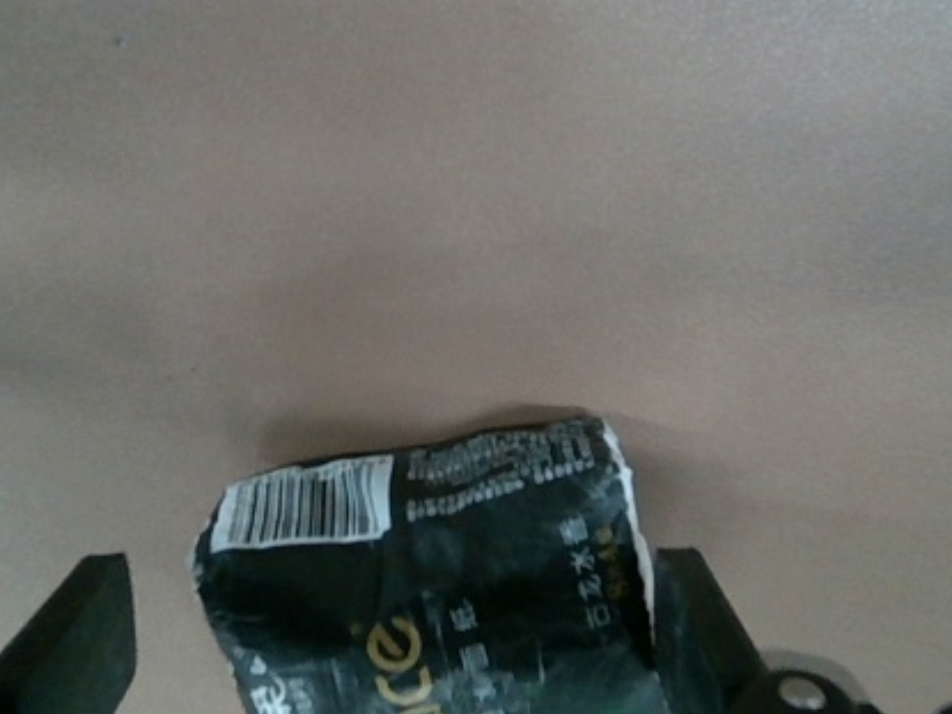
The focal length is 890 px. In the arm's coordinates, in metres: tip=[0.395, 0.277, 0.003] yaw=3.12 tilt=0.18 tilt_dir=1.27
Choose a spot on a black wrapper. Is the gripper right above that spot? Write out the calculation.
Black wrapper: pixel (430, 593)
Going straight down, the gripper lands at: (394, 568)
Offset right in the image ≈ 0.009 m
Offset up in the image ≈ 0.015 m (measured in the arm's xy plane; from this camera angle, the point appears below the landing spot)
Image right, in the arm's axes = (cos(yaw), sin(yaw)) = (cos(3.12), sin(3.12)) = (-1.000, 0.022)
Image up, in the arm's axes = (-sin(yaw), cos(yaw)) = (-0.022, -1.000)
Move = offset right · image right + offset up · image up = 0.009 · (-1.000, 0.022) + 0.015 · (-0.022, -1.000) = (-0.009, -0.015) m
Target = tip + move = (0.395, 0.277) + (-0.009, -0.015) = (0.386, 0.262) m
Distance to move = √((-0.009)² + (-0.015)²) = 0.017 m
Lined up (within 0.02 m)? 0.017 < 0.02, so yes
